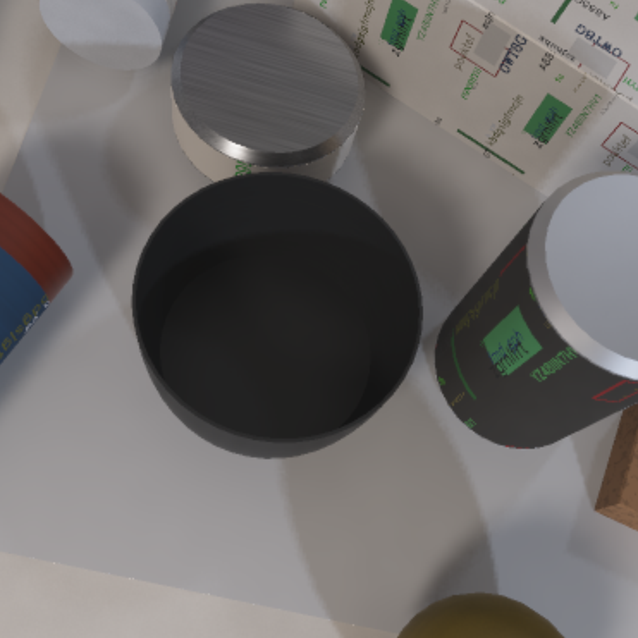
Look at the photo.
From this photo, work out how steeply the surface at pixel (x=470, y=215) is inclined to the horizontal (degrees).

0

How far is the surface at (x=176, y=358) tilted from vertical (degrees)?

90

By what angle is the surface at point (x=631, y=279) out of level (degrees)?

0

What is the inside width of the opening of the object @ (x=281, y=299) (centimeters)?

10

